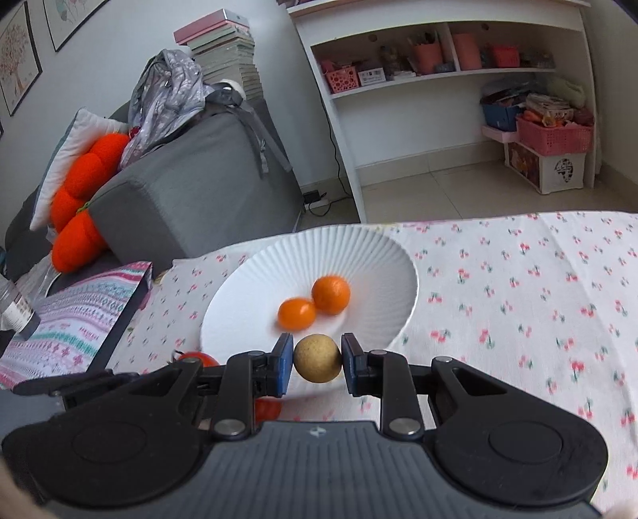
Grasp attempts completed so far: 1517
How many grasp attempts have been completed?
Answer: 1517 grasp attempts
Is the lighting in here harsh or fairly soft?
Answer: Fairly soft and even
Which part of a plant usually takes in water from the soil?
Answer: The roots
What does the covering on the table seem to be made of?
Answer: Fabric or a cloth-like material
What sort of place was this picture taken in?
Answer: It looks like a room in a home, with a grey sofa and a white shelf unit.
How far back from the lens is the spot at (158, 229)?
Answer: Approx. 449 mm
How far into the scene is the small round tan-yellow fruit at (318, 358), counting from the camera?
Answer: Approx. 134 mm
